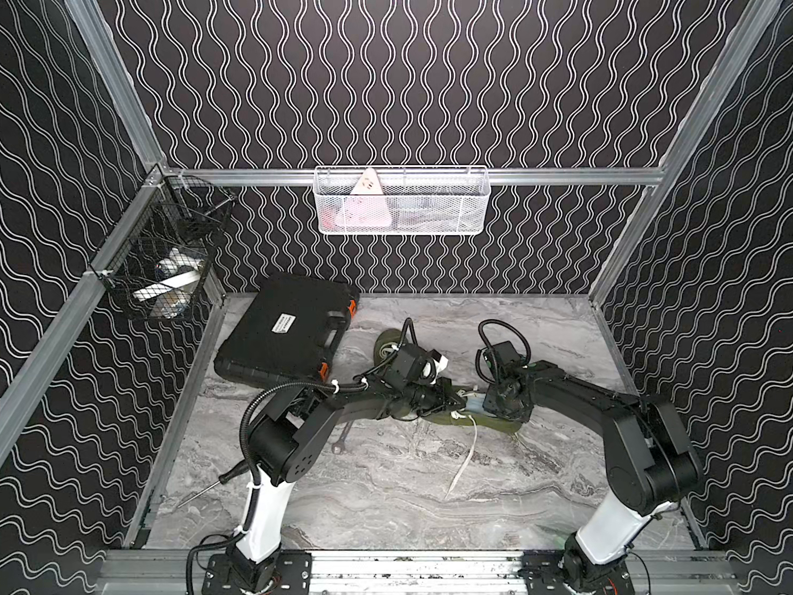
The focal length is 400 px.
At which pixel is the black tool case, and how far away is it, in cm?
(284, 312), 108.9 cm
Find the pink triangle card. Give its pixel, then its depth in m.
(366, 206), 0.881 m
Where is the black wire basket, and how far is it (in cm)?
(157, 265), 85.5 cm
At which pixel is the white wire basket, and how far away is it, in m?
(350, 200), 0.911 m
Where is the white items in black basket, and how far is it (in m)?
(175, 277), 0.761 m
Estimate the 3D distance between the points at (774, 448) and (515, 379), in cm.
44.3
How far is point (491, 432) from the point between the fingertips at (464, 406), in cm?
10.6
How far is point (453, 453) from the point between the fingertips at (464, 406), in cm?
11.2
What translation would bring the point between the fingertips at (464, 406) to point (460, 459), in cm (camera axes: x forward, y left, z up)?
-0.9, 1.1, -11.9
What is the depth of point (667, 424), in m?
0.501
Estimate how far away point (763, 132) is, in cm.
70.8
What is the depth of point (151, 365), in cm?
92.1
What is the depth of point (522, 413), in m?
0.863
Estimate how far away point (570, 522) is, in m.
0.822
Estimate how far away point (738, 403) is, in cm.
74.3
